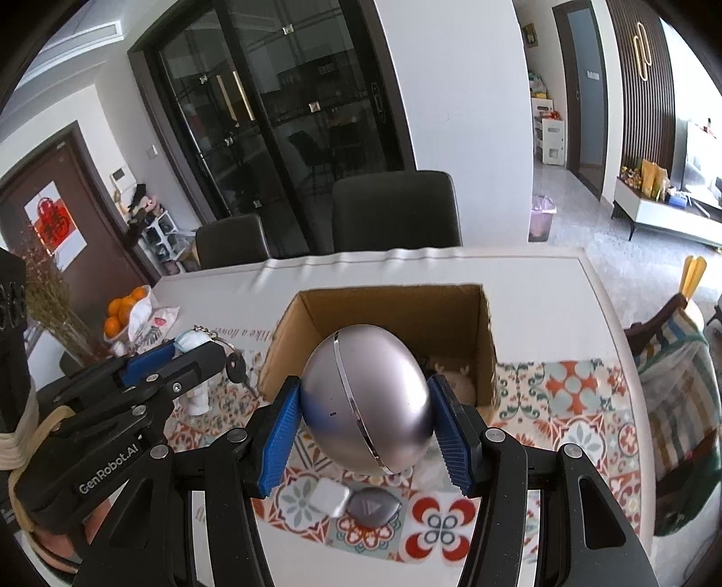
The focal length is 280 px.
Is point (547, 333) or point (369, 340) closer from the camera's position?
point (369, 340)

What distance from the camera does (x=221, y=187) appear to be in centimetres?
168.8

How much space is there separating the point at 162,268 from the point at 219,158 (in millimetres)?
1068

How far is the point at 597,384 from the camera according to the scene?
297 mm

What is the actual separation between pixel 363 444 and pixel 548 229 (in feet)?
6.523

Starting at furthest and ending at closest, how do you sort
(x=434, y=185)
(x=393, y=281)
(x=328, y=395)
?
1. (x=434, y=185)
2. (x=393, y=281)
3. (x=328, y=395)

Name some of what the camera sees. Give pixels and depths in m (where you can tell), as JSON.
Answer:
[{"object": "box", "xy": [289, 334], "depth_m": 0.336}, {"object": "striped chair", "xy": [677, 384]}]

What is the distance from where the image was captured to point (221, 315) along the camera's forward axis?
0.633 metres

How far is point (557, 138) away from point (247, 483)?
3.784 meters

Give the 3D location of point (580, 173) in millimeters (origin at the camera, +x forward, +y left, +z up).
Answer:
(2233, -2537, 1617)

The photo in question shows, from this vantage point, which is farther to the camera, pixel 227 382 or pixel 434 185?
pixel 434 185

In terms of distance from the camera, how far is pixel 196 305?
2.306 feet

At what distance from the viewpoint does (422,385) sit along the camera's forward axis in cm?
10.1

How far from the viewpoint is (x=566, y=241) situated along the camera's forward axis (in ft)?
5.082

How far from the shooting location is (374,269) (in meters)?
0.602

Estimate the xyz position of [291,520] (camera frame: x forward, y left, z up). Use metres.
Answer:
(0.285, 0.099, -0.280)

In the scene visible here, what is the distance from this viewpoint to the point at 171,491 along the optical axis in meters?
0.049

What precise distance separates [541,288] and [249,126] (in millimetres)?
1697
